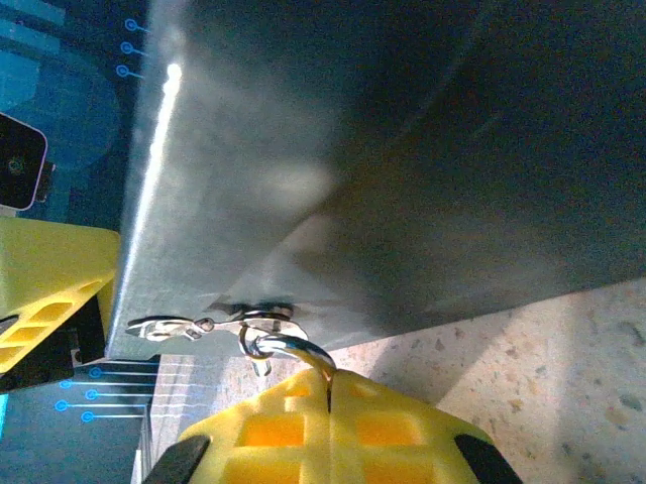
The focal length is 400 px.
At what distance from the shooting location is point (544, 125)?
0.037 m

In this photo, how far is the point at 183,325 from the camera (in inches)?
3.74

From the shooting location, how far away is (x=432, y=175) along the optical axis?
44mm

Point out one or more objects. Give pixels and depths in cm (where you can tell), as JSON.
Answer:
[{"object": "thin silvery ring", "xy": [291, 347]}, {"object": "key", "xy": [217, 325], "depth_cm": 10.3}, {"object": "padlock", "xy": [315, 354], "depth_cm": 8.9}]

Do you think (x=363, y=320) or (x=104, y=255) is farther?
(x=104, y=255)

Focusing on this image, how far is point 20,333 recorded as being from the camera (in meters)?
0.133

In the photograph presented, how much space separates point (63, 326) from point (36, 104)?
542mm

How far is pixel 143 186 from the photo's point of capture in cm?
4.7

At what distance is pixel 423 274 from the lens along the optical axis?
0.070 metres

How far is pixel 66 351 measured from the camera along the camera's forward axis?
7.51 inches

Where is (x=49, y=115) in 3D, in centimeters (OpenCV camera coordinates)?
(-40.9, -19.5, 58.3)

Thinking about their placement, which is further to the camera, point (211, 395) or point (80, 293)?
point (211, 395)

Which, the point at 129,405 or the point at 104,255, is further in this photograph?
the point at 129,405

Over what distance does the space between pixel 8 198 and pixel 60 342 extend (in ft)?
0.245

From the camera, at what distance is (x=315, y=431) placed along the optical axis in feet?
0.213

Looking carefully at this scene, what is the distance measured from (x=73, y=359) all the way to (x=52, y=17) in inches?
23.83

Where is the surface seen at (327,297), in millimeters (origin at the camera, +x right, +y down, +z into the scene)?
(1, 11, 84)
